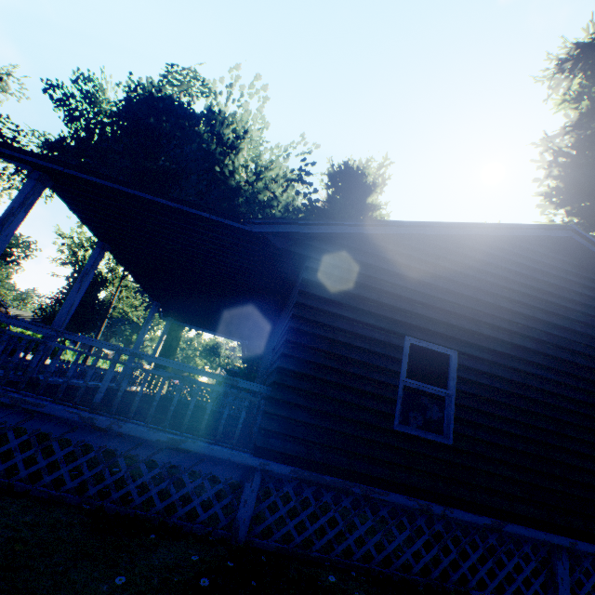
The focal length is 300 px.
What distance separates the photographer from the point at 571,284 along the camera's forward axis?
21.1ft

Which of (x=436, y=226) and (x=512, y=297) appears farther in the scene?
(x=512, y=297)

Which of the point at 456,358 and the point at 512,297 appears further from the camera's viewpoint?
the point at 512,297

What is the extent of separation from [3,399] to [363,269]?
578 centimetres

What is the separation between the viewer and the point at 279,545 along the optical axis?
4.14m

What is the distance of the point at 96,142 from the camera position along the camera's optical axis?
28.0 metres

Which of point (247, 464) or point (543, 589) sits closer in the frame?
point (247, 464)

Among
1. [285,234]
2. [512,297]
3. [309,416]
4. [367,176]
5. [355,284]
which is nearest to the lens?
[309,416]

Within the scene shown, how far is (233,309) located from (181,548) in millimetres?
7177

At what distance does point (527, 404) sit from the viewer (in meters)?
5.37

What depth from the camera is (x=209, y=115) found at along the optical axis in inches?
929

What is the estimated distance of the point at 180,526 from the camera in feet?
13.1

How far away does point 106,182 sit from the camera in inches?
188

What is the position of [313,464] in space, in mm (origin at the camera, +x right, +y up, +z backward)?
(244, -2507, -4469)

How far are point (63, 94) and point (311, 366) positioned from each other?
111ft

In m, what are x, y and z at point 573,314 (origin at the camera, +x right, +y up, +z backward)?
(5.74, -0.36, -6.19)

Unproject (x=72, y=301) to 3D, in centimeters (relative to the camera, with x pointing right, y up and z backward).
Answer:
(-527, -10, -695)

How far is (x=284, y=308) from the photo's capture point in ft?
28.6

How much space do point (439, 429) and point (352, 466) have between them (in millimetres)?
12900

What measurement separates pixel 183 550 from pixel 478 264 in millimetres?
6834

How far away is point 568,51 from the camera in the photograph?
632 inches

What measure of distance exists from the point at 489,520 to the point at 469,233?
4.78 metres

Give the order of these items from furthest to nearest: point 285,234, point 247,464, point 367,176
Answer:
point 367,176
point 285,234
point 247,464
